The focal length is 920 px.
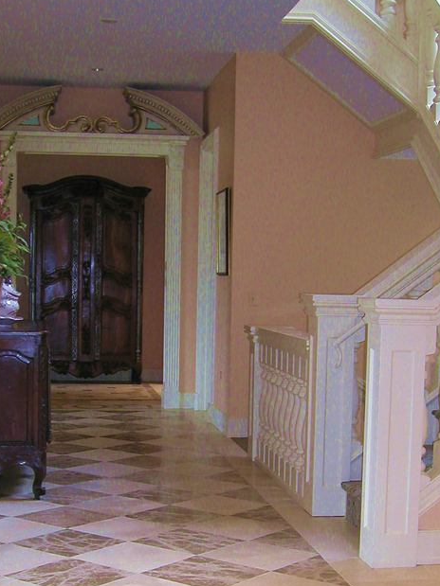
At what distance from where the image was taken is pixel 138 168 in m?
11.1

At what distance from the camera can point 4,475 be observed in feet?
18.3

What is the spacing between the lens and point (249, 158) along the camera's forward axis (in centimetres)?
706

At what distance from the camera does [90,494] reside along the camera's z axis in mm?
4999

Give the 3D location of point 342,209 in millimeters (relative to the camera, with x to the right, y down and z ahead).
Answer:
(946, -639, 7206)

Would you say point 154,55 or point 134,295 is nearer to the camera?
point 154,55

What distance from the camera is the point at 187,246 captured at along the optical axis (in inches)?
338

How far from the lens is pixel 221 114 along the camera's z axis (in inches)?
302

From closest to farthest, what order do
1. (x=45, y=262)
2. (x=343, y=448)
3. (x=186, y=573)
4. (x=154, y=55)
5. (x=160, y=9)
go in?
(x=186, y=573)
(x=343, y=448)
(x=160, y=9)
(x=154, y=55)
(x=45, y=262)

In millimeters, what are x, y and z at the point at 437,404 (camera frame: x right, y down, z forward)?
(1032, 531, 4363)

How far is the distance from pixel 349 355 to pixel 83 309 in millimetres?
6221

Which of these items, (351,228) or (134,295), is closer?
(351,228)

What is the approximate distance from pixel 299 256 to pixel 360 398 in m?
2.68

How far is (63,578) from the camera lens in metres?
3.49

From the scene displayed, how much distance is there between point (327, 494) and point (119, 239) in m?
6.28

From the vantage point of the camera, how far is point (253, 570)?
12.0 feet

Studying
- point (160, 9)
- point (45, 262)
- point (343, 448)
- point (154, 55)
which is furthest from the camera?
point (45, 262)

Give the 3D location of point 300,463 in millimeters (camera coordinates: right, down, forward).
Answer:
(422, 897, 4812)

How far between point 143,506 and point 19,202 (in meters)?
6.52

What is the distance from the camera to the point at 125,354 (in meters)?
10.4

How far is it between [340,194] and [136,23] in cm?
202

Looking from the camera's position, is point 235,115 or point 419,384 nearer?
point 419,384

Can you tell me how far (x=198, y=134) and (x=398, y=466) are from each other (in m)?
5.22
